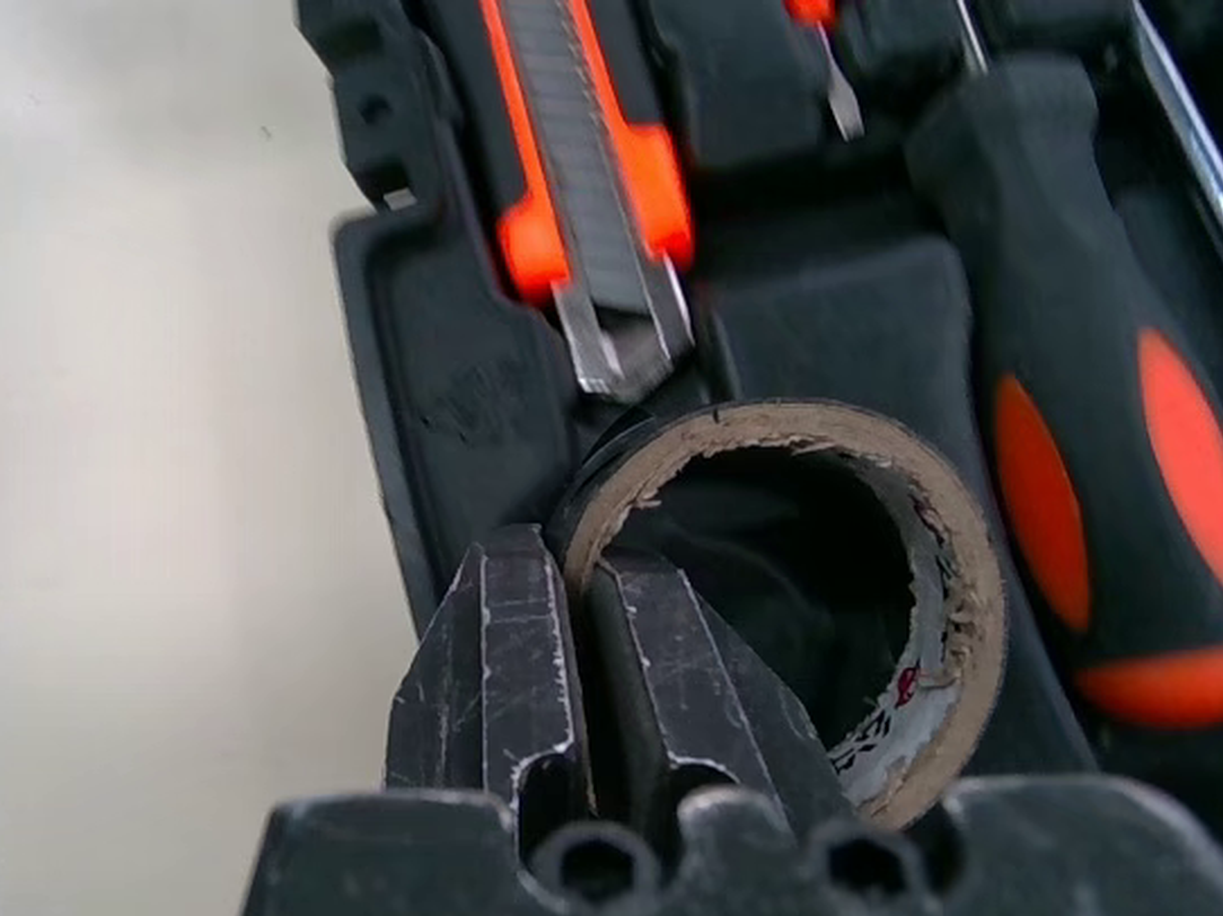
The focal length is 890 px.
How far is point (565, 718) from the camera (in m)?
0.064
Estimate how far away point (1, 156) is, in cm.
17.8
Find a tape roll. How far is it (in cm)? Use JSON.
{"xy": [912, 743], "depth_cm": 9.5}
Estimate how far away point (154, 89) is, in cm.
17.6
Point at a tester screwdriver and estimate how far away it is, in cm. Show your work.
Pixel: (1104, 418)
Endpoints: (1000, 59), (1191, 727)
Span in pixels = √((1191 - 1000)² + (727 - 59)²) = 695 px
Real span ≈ 9.2 cm
Depth = focal length · real span / span in pixels = 890 · 9.2 / 695 = 11.8 cm
